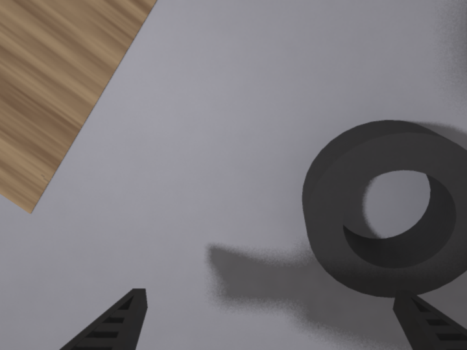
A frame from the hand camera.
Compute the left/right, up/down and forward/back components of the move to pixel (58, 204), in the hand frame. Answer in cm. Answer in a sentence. In the tool frame, pixel (58, 204) is offset from the fingertips by 7.8 centimeters to the left, 1.1 centimeters up and 3.9 centimeters forward.
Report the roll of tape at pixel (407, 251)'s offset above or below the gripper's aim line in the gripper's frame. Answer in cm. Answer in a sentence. To bring the jaws onto the roll of tape at pixel (407, 251) vertically in the wrist view, the gripper should travel 0.6 centimeters up.
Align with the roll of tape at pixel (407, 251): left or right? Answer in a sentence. Measured against the claw, the roll of tape at pixel (407, 251) lies right.
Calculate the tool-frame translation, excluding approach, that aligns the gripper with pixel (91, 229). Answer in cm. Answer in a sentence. Lining the jaws up with pixel (91, 229) requires a translation of 6.6 centimeters to the left and 0.1 centimeters up.
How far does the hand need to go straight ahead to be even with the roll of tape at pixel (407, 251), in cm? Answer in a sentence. In the pointing direction, the distance still to close between the jaws and the roll of tape at pixel (407, 251) is 1.6 centimeters.
